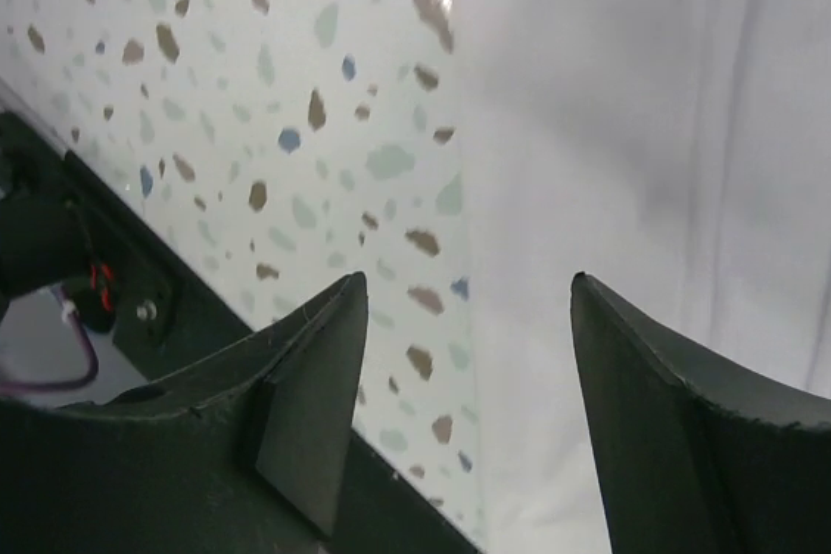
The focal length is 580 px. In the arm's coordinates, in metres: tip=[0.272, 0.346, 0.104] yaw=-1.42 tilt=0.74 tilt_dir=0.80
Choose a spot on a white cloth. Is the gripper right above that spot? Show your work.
White cloth: at (694, 34)
Going straight down, the gripper lands at: (584, 197)
Offset right in the image ≈ 0.036 m
Offset up in the image ≈ 0.062 m
Image right, in the arm's axes = (cos(yaw), sin(yaw)) = (cos(-1.42), sin(-1.42)) = (0.150, -0.989)
Image up, in the arm's axes = (-sin(yaw), cos(yaw)) = (0.989, 0.150)
Move = offset right × image right + offset up × image up = 0.036 × (0.150, -0.989) + 0.062 × (0.989, 0.150) = (0.067, -0.026) m
Goal = tip + move = (0.272, 0.346) + (0.067, -0.026) = (0.339, 0.320) m
Length of the move = √(0.067² + (-0.026)²) = 0.072 m
Lined up (within 0.02 m)? 0.072 ≥ 0.02, so no
